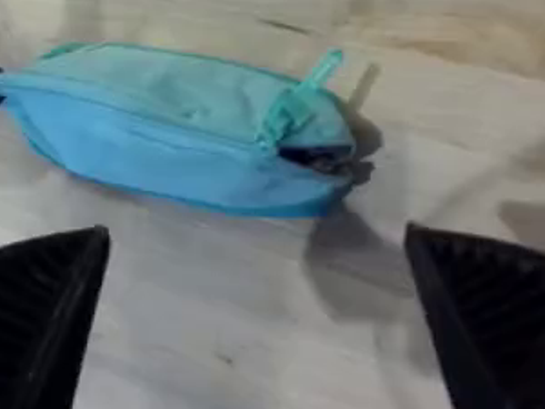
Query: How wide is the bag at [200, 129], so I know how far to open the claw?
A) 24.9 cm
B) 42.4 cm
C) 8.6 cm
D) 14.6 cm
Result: C) 8.6 cm
